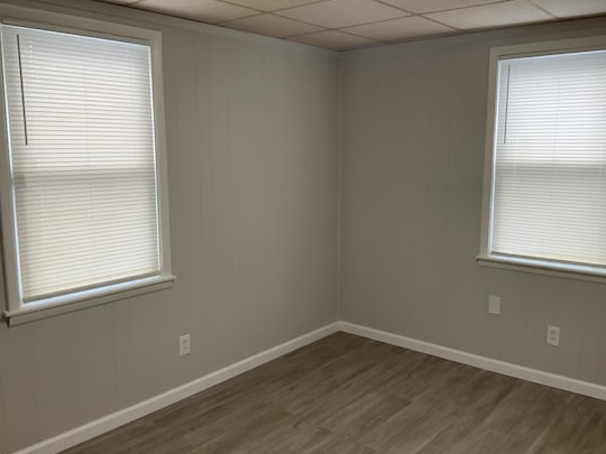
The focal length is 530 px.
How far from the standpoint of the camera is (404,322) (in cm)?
425

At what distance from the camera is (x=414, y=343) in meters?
4.19

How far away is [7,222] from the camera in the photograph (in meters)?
2.55

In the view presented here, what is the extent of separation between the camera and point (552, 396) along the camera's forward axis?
3409 millimetres

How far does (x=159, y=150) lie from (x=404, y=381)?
7.29 ft

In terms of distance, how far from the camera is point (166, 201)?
126 inches

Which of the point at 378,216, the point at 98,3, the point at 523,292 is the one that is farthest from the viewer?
the point at 378,216

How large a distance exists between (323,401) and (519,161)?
2.04m

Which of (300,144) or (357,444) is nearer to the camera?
(357,444)

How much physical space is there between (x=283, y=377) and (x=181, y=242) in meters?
1.22

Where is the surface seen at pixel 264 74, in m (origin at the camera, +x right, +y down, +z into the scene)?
(-0.27, -1.07, 3.76)

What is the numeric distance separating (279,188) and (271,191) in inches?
3.8

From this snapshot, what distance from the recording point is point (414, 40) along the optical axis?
386 centimetres

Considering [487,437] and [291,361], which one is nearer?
[487,437]

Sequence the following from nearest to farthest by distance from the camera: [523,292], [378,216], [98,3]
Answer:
[98,3], [523,292], [378,216]

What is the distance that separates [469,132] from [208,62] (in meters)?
1.83

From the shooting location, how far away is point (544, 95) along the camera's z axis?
3381mm

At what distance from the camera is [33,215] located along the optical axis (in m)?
2.68

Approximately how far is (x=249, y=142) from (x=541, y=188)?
1.98 m

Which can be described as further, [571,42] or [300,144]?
[300,144]

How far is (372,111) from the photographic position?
4.21 metres

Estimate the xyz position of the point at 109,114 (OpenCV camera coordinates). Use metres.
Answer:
(-1.05, -0.61, 2.93)

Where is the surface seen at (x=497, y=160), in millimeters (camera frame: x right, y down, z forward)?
(1334, -453, 3619)
